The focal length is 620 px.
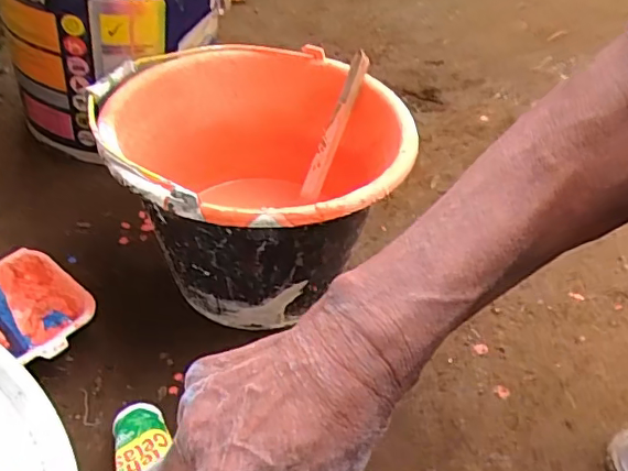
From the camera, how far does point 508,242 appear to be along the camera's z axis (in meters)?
0.27

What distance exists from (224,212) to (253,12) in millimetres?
963

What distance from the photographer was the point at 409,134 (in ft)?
1.85

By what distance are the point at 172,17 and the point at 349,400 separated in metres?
0.64

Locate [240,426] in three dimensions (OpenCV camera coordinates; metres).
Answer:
(-0.029, 0.077, 0.248)

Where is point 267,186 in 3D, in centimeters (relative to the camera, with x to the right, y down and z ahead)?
(-5.6, -5.9, 74.4)

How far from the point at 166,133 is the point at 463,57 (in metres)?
0.71

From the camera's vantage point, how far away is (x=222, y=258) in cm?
55.2

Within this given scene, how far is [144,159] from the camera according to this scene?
0.64m

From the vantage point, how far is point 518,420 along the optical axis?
58.2 cm

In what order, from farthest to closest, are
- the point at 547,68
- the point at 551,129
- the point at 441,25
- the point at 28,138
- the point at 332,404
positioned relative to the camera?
the point at 441,25
the point at 547,68
the point at 28,138
the point at 551,129
the point at 332,404

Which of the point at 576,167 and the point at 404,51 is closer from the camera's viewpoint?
the point at 576,167

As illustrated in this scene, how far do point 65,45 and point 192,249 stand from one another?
36.0cm

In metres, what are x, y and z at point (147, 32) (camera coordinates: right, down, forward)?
(-0.202, -0.246, 0.745)

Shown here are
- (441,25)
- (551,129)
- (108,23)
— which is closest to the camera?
(551,129)

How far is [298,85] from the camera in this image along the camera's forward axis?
27.84 inches

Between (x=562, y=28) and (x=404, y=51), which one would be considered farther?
(x=562, y=28)

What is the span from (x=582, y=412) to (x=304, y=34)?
0.93 m

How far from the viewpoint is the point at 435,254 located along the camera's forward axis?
0.27 metres

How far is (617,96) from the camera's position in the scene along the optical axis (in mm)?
278

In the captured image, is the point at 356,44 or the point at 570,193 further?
the point at 356,44

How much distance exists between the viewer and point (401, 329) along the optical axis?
10.17 inches

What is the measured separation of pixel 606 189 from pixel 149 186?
34.4cm
